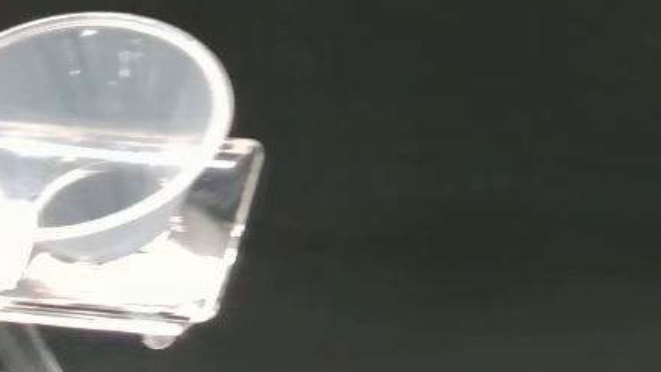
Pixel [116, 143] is 18.6 cm above the table.
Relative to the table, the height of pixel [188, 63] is 21.9 cm.
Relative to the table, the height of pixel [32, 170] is 18.5 cm.
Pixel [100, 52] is 21.3 cm above the table.
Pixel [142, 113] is 19.5 cm above the table.
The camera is 39.1 cm above the table.
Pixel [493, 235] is 0.0 cm above the table.
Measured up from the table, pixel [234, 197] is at 18.2 cm.
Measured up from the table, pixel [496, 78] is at 0.0 cm.
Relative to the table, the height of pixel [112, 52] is 21.3 cm.
